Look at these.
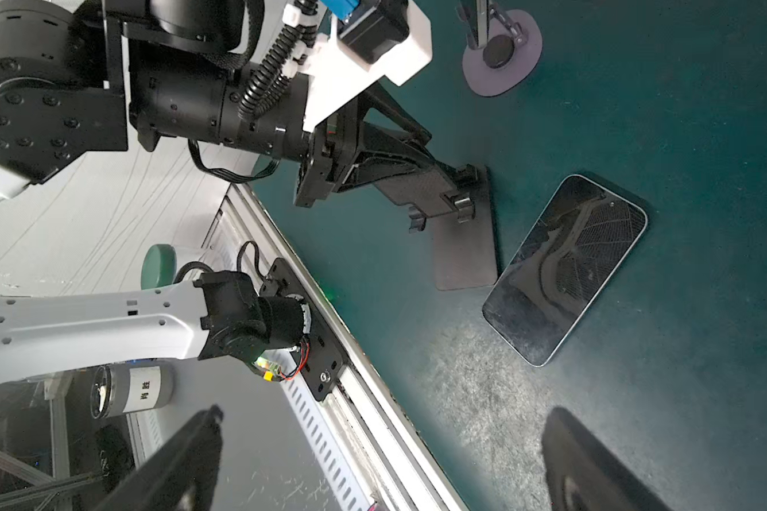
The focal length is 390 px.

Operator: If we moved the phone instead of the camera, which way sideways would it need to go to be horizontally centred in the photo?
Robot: Left.
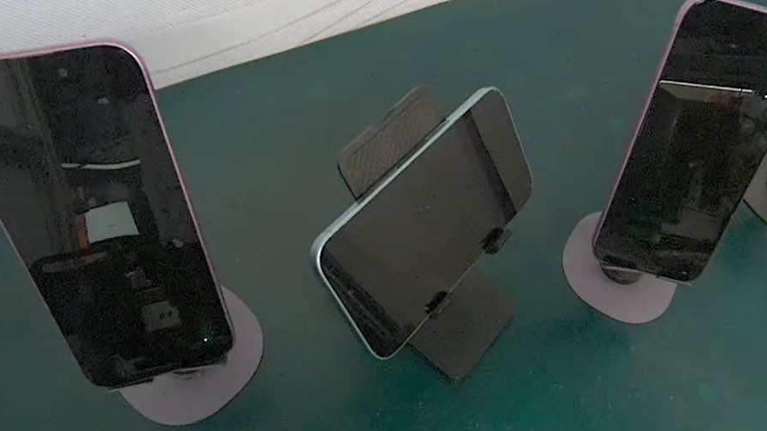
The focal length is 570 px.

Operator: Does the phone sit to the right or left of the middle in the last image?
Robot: Left.
